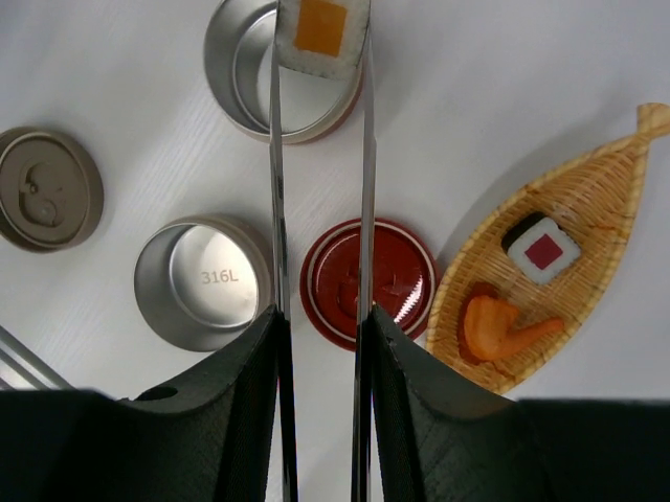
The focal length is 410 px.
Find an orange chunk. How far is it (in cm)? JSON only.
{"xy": [321, 18], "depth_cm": 18.7}
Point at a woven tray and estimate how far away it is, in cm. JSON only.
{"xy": [592, 192], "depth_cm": 30.0}
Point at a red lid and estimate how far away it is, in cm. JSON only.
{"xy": [405, 272], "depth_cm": 34.3}
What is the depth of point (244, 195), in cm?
36.1
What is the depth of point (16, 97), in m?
0.38
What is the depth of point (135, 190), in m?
0.38
